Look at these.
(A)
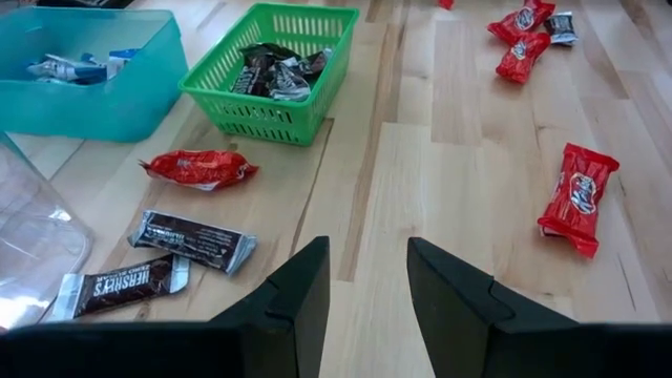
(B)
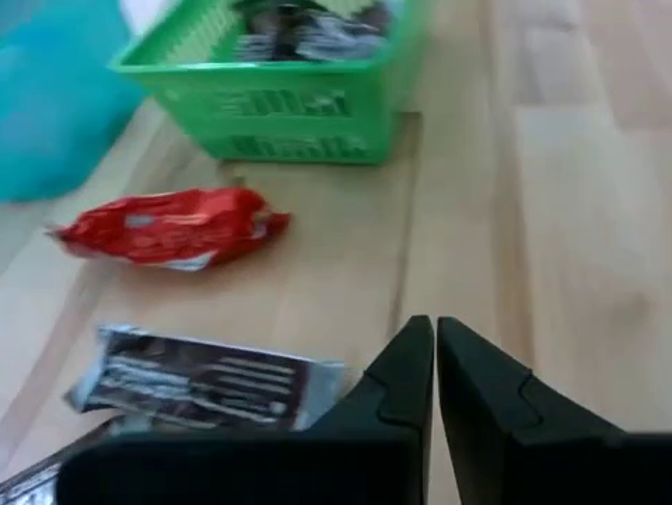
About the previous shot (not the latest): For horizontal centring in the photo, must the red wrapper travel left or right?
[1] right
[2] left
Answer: 2
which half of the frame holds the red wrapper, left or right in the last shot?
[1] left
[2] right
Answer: 1
